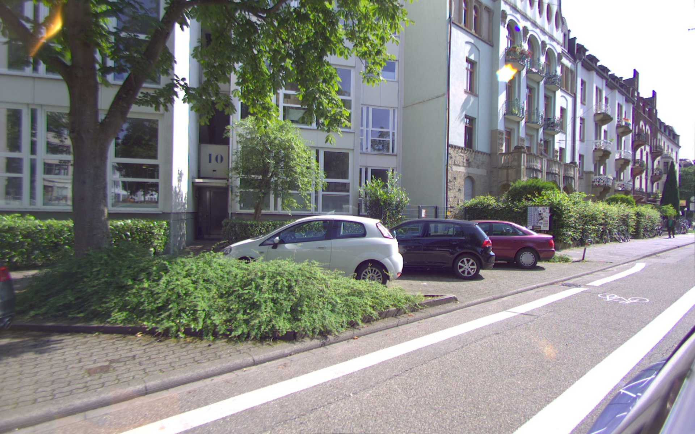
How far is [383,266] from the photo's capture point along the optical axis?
701cm

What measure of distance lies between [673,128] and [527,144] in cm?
6035

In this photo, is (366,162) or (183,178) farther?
(366,162)

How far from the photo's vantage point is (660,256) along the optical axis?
1480 cm

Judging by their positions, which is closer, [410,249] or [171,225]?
[410,249]

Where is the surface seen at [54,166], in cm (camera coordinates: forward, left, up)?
(1469, 1177, 182)

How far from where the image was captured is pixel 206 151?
15.8m

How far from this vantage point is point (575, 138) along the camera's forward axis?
3295 cm

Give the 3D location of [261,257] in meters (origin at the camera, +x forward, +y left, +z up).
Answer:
(6.04, 1.37, -0.73)

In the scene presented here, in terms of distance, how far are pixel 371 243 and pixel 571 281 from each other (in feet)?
18.3

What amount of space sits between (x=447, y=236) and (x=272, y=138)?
7389 mm

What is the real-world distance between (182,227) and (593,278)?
12804mm

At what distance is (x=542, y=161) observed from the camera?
78.7 ft

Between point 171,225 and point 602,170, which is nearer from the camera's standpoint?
point 171,225

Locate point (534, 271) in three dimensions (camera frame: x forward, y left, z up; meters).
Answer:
(10.06, -5.38, -1.57)

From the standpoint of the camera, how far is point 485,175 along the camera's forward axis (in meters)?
23.2

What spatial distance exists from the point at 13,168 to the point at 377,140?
19.9m

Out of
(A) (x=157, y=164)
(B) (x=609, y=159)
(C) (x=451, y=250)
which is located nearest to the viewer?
(C) (x=451, y=250)

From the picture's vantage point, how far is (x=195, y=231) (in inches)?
612

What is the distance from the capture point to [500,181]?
23.4 m

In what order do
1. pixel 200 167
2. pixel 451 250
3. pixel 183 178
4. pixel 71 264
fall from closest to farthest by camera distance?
1. pixel 71 264
2. pixel 451 250
3. pixel 183 178
4. pixel 200 167

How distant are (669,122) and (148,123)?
80808mm

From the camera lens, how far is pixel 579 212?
16328mm
